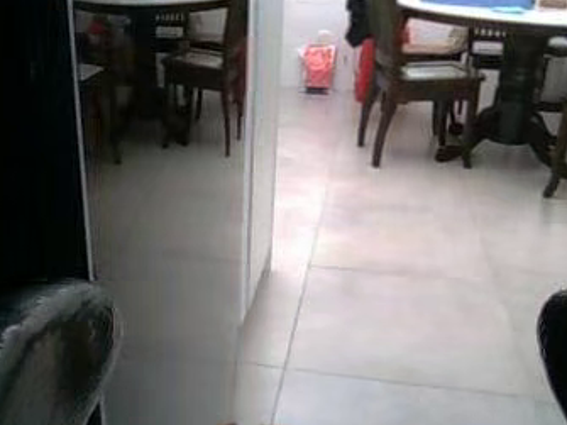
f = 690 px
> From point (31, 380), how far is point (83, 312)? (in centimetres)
~1.8 cm
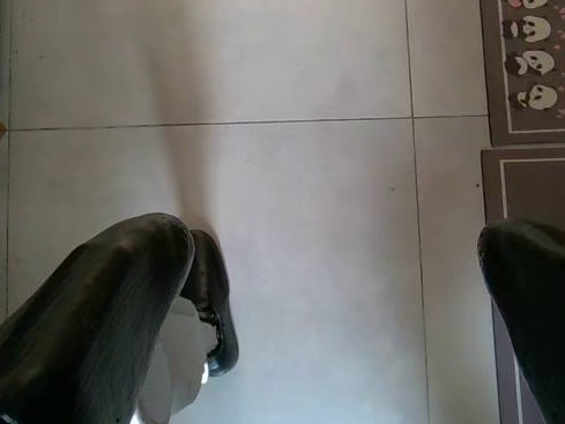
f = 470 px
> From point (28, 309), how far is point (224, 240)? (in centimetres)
~60.7 cm
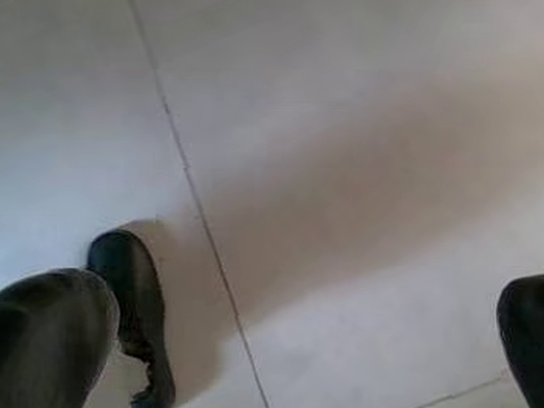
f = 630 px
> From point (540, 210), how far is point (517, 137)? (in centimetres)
~8.3 cm
